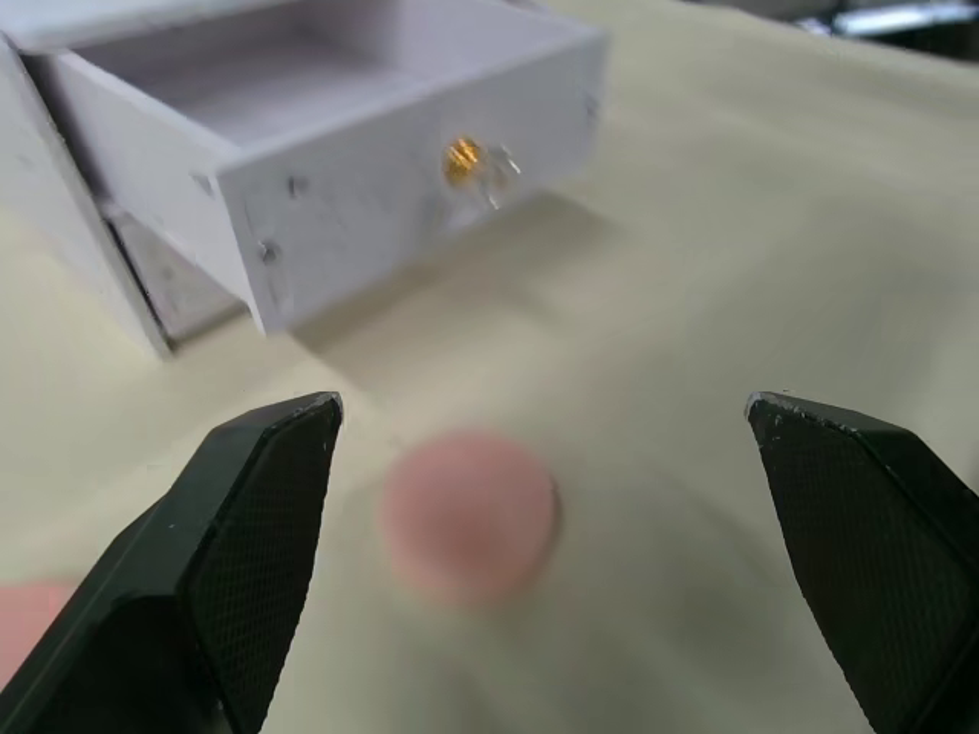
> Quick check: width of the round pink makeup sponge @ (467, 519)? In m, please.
0.054 m.
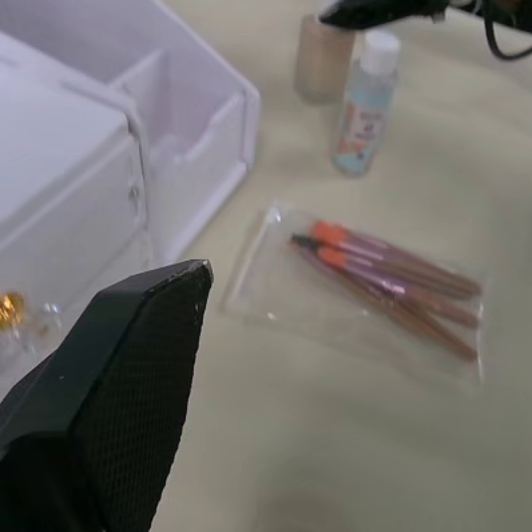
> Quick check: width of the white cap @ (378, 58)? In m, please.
0.022 m.
